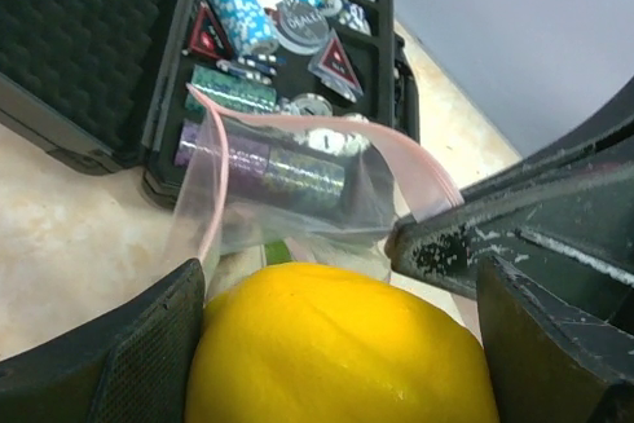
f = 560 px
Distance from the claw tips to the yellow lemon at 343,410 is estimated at 4.7 cm.
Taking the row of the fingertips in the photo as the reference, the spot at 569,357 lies below it.
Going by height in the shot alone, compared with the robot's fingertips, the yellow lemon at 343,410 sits lower.
